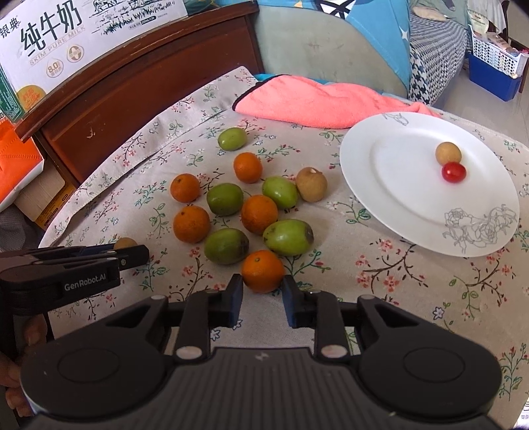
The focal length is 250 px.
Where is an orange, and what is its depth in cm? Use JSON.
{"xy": [263, 270], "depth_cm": 14.6}
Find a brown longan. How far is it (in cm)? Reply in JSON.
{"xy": [311, 184], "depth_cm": 20.2}
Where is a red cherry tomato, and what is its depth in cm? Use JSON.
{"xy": [454, 172], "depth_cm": 18.0}
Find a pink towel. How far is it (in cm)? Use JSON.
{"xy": [314, 101], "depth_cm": 29.4}
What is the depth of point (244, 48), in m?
0.43
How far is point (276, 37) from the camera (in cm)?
40.9
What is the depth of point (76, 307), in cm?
20.3
